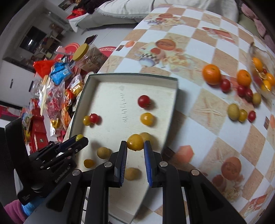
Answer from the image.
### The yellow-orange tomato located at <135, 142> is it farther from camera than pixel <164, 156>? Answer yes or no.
no

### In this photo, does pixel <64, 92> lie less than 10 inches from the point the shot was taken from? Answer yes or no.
no

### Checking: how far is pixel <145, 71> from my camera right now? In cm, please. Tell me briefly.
Relative to the camera, pixel <145, 71> sits at a depth of 21.4 centimeters.

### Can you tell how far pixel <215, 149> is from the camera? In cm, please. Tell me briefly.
The camera sees pixel <215, 149> at a depth of 13.5 centimeters.

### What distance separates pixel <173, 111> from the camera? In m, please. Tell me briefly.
Pixel <173, 111> lies at roughly 0.166 meters from the camera.

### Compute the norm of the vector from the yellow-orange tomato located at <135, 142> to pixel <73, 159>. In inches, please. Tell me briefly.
Taking depth into account, the yellow-orange tomato located at <135, 142> and pixel <73, 159> are 3.7 inches apart.

